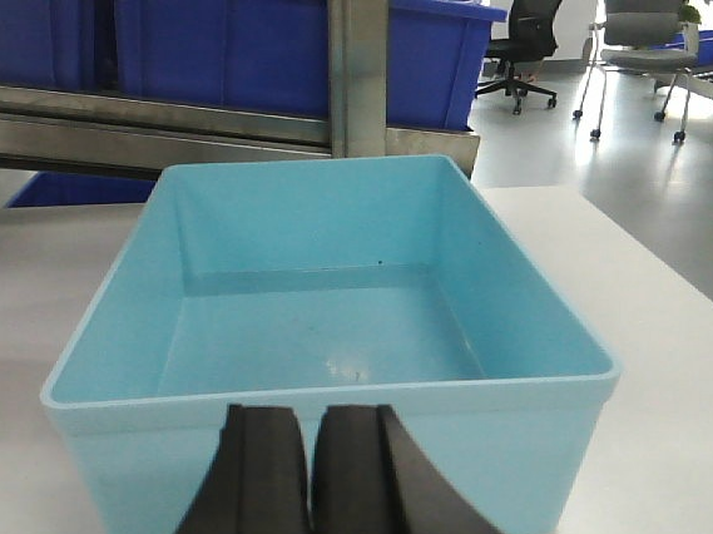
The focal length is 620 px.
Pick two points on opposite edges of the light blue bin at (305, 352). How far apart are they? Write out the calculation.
Physical span ≈ 24.6 cm
Edge pixels: (55, 368), (591, 335)
Span in pixels = √((591 − 55)² + (368 − 335)²) = 537 px
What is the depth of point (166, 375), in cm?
44.1
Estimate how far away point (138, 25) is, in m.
0.685
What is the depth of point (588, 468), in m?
0.360
